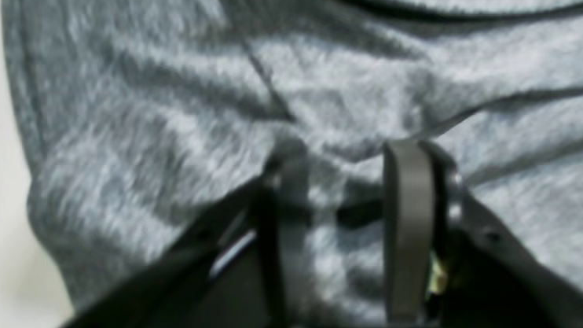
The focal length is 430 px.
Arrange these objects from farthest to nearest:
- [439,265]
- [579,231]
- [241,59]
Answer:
[241,59] > [579,231] > [439,265]

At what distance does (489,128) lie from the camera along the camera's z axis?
15.1cm

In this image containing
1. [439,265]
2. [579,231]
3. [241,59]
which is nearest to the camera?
[439,265]

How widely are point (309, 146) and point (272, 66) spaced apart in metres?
0.040

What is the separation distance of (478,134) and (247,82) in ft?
0.300

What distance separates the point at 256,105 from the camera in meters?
0.171

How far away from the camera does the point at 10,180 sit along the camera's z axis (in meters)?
0.173

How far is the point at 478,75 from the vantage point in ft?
0.537

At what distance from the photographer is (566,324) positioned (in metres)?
0.054

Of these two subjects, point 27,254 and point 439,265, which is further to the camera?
point 27,254

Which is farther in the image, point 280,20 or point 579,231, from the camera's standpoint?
point 280,20

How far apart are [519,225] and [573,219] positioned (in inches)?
0.75

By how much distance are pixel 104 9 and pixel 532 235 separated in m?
0.196

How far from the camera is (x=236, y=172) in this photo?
158 mm

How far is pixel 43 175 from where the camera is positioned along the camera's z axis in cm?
15.6

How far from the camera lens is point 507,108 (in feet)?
0.504

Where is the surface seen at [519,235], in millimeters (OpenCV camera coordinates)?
(77, 24, 133)

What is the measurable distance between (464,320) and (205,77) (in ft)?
0.450

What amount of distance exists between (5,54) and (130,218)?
102 millimetres

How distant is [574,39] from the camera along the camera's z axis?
165mm

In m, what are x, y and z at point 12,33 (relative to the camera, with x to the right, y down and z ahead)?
(-0.115, -0.054, 0.203)

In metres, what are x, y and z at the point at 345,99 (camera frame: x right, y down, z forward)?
(0.021, -0.025, 0.167)

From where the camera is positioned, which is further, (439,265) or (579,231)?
(579,231)
